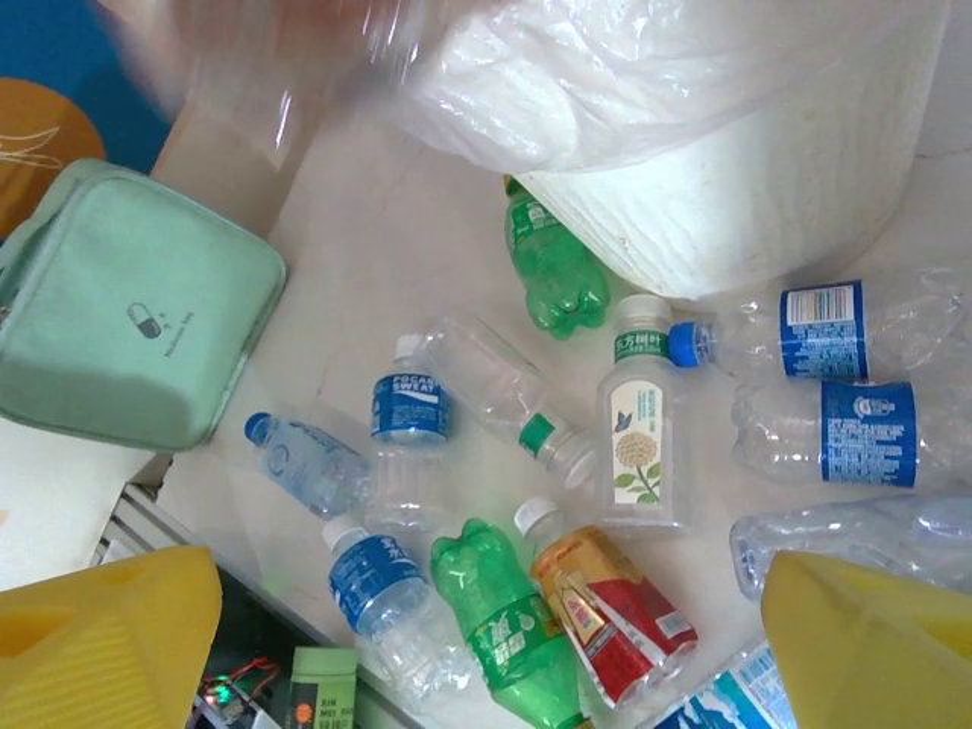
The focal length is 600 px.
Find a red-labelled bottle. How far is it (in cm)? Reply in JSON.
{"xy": [632, 641], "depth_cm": 32.4}
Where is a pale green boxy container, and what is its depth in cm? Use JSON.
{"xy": [140, 296], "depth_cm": 57.8}
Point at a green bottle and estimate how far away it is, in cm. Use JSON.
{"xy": [518, 641], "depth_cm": 36.1}
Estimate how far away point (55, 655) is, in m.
0.061
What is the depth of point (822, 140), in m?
0.247
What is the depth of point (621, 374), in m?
0.384
